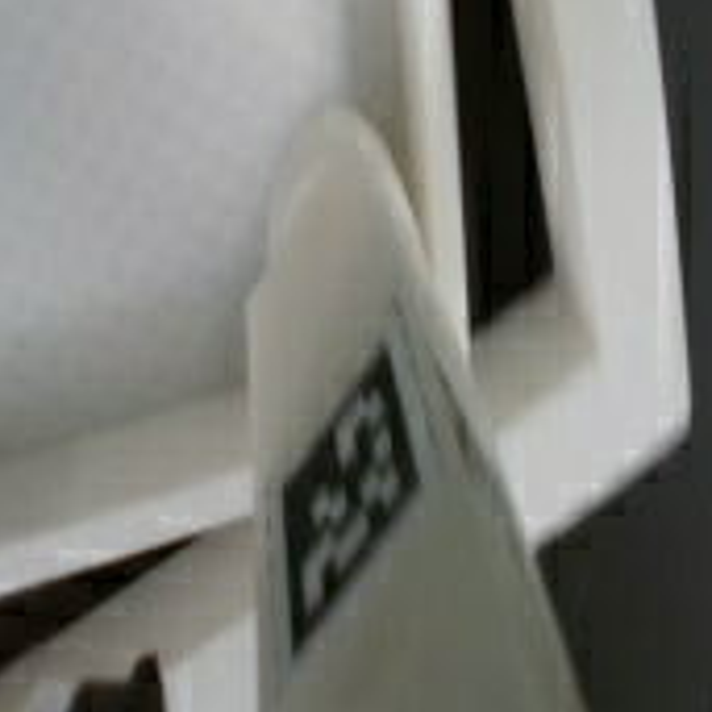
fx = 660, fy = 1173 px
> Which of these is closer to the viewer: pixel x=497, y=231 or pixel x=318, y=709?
pixel x=318, y=709
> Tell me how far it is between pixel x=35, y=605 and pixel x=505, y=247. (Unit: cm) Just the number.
13.4
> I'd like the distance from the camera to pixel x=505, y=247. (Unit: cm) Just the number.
17.1
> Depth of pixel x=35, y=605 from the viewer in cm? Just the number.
17.8
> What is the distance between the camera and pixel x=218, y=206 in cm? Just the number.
16.1
